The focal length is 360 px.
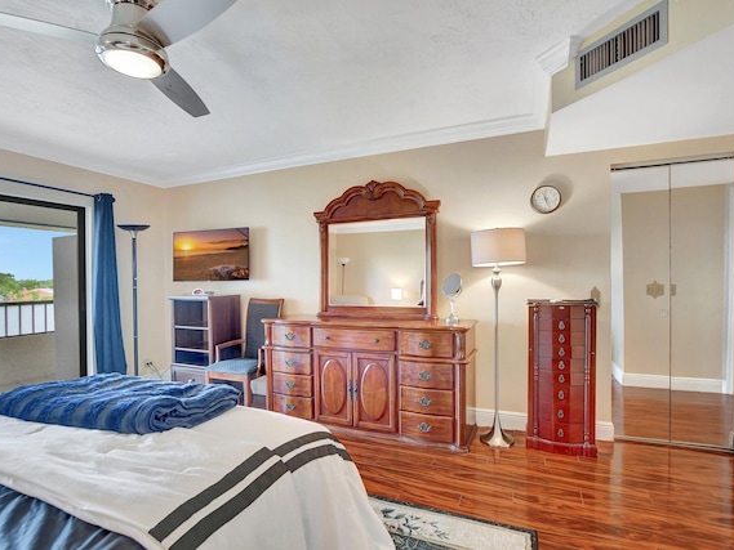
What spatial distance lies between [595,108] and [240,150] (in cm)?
298

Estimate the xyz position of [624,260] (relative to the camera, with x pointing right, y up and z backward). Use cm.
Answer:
(209, 12, -287)

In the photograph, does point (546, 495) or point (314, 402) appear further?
point (314, 402)

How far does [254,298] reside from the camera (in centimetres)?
403

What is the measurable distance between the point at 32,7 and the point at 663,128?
3553mm

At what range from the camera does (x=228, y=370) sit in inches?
138

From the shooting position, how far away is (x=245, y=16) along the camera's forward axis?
1.75 m

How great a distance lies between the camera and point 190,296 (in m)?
3.86

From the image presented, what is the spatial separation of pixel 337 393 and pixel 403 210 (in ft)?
5.58

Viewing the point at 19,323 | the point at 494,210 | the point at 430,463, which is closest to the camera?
the point at 430,463

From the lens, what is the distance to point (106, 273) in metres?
3.85

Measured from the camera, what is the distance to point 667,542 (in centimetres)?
170

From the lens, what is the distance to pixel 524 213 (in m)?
2.95

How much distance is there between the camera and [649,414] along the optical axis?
2882 millimetres

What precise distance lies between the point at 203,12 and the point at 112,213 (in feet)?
11.1

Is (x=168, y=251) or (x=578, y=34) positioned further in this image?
(x=168, y=251)

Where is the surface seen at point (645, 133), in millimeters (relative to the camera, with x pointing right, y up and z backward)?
(1906, 970, -2413)

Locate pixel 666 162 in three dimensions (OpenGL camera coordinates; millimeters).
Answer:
(2274, 852, -2675)

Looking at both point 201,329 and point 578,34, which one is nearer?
point 578,34

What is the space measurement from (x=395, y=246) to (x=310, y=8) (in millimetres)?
1968

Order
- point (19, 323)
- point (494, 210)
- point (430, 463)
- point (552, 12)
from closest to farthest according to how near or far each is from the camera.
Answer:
point (552, 12)
point (430, 463)
point (494, 210)
point (19, 323)

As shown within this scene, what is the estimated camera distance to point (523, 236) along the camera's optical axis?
2675mm

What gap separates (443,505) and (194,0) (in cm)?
263
